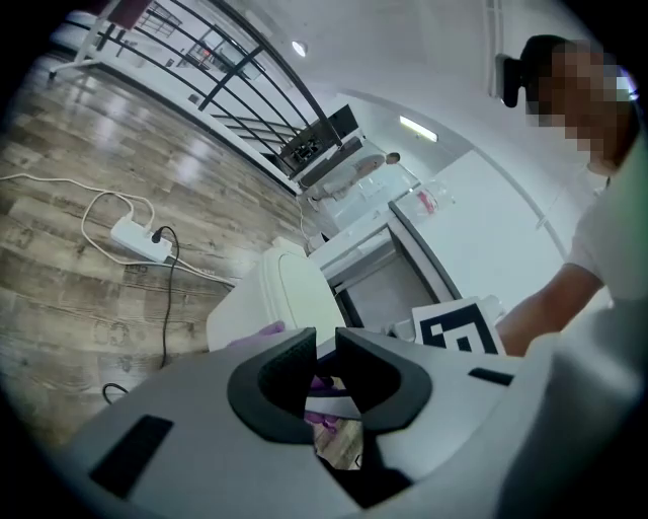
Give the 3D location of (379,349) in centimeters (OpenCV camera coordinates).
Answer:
(2.9, 5.1, 7.2)

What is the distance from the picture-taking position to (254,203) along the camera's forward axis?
1154 millimetres

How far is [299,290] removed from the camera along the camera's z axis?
0.304 metres

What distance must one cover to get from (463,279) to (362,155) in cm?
448.8

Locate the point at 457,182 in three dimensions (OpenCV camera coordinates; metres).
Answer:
(1.272, -0.684, 1.127)

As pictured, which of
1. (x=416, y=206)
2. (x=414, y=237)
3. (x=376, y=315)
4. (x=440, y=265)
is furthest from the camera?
(x=376, y=315)

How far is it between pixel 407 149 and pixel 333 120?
7.240 feet

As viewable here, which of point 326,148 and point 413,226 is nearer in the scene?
point 413,226

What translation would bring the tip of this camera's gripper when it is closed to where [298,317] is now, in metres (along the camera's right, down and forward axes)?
(-0.054, 0.057, 0.142)

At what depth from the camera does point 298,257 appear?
384mm

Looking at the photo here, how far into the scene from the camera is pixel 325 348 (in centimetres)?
15.9

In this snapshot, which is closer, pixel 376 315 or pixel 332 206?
pixel 376 315

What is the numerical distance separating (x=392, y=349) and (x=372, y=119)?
563.7cm

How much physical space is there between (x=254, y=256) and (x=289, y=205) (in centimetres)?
114.5

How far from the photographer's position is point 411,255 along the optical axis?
1.895 feet

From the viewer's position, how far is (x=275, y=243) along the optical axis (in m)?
0.377

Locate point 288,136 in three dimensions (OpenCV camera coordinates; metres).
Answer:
(-0.777, -2.486, 2.734)

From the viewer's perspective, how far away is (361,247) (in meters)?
1.164

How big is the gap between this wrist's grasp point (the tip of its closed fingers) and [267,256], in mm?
242

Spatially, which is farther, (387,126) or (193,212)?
(387,126)

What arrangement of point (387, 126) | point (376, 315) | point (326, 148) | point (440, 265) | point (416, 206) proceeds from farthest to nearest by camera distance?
1. point (387, 126)
2. point (326, 148)
3. point (376, 315)
4. point (416, 206)
5. point (440, 265)

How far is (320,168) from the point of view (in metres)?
2.116

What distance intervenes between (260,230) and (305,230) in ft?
2.591

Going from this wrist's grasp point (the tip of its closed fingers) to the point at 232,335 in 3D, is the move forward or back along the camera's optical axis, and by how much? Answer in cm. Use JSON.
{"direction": "forward", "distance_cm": 19.8}

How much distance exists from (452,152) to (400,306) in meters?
3.320

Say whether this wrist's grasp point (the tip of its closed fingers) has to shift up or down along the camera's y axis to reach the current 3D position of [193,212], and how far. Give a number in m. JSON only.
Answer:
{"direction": "up", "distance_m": 0.258}

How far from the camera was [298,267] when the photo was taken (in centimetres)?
35.7
